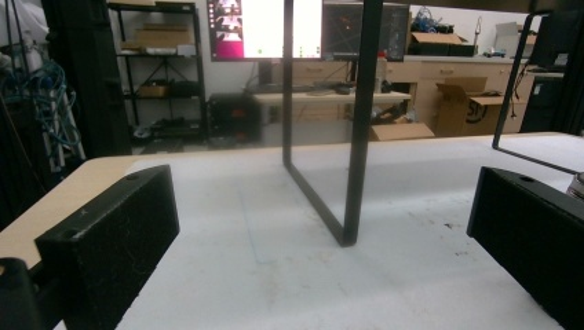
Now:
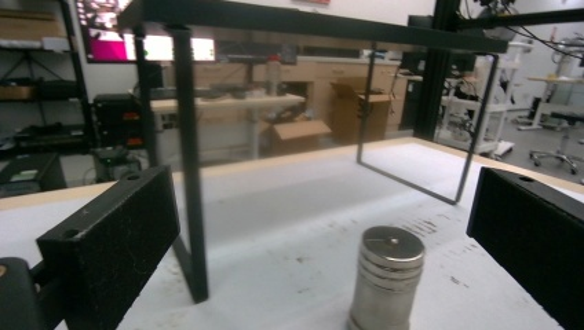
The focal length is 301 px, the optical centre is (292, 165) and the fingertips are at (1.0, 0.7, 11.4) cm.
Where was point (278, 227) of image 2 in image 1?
[415, 195]
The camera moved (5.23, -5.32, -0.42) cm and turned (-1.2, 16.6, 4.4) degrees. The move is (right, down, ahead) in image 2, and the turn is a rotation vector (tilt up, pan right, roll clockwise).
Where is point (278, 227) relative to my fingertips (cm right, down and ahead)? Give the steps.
Same point in image 1: (415, 195)
Lens distortion: small
Corrected for the turn = (415, 195) rotated by (1.2, -16.6, -4.4) degrees = (323, 181)
Disparity in y = 181 - 227 = -46 px
Pixels from centre = 181 - 165 = 16 px
Depth = (focal length * move down - pixels from centre * move ahead) / disparity = (301 * (-5.32) - 16 * (-0.42)) / (-46) = (-1601.32 - (-6.72)) / (-46) = -1594.6 / (-46) = 34.7 cm
Right of the camera = (x - centre x) * depth / focal length = (278 - 292) * 34.7 / 301 = -1.6 cm
Down from the camera = (y - centre y) * depth / focal length = (227 - 165) * 34.7 / 301 = 7.1 cm
Offset = (right, down, depth) - fingertips = (-1.6, 7.1, 34.7) - (1.0, 0.7, 11.4) = (-2.6, 6.4, 23.3) cm
Between the fingers? no
